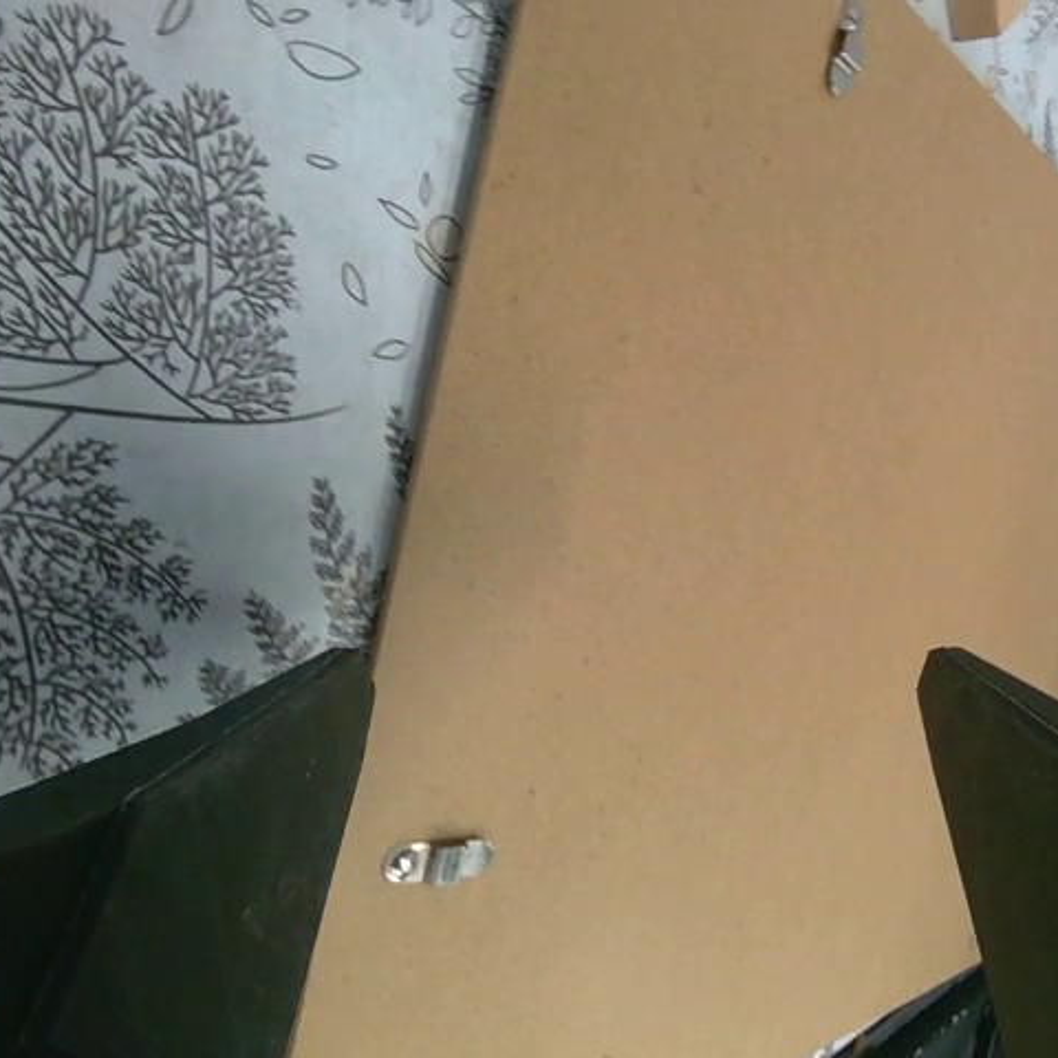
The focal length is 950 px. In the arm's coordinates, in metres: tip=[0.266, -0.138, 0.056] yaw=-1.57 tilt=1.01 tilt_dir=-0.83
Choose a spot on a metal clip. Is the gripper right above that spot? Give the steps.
Metal clip: pixel (428, 860)
Where the gripper would land: (477, 600)
Offset right in the picture ≈ -0.014 m
Offset up in the picture ≈ -0.050 m
Picture right, in the arm's axes = (cos(yaw), sin(yaw)) = (cos(-1.57), sin(-1.57)) = (0.001, -1.000)
Picture up, in the arm's axes = (-sin(yaw), cos(yaw)) = (1.000, 0.001)
Move = offset right × picture right + offset up × picture up = -0.014 × (0.001, -1.000) + (-0.050) × (1.000, 0.001) = (-0.050, 0.014) m
Target = tip + move = (0.266, -0.138) + (-0.050, 0.014) = (0.216, -0.124) m
Distance to move = √((-0.050)² + 0.014²) = 0.052 m
Lined up (within 0.02 m)? 0.052 ≥ 0.02, so no
